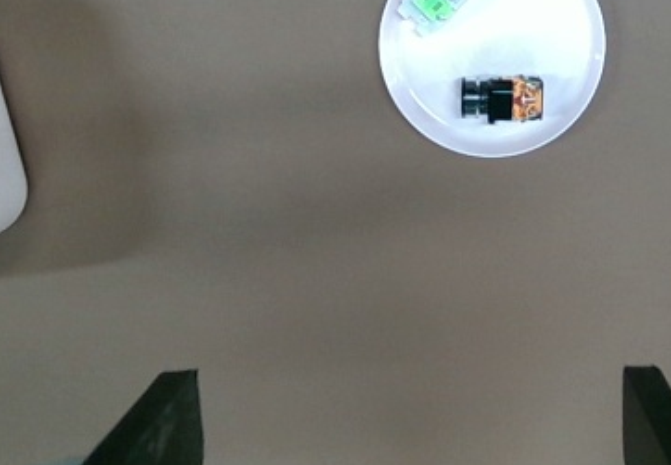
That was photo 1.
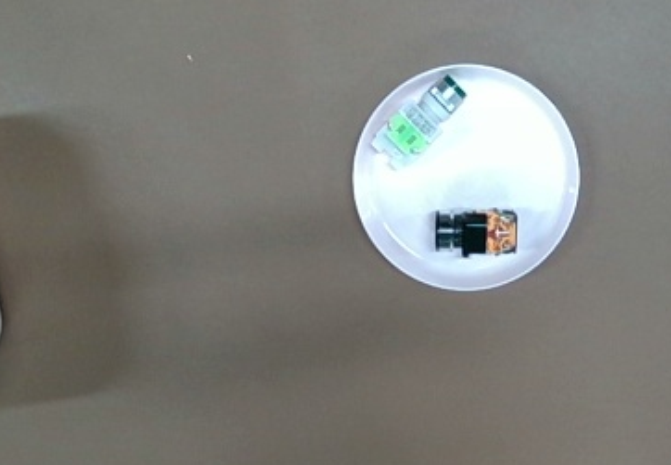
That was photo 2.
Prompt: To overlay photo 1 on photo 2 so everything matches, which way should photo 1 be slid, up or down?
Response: down

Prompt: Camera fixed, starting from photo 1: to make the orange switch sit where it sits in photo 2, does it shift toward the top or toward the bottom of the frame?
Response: toward the bottom

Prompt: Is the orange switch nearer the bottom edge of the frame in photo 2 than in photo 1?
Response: yes

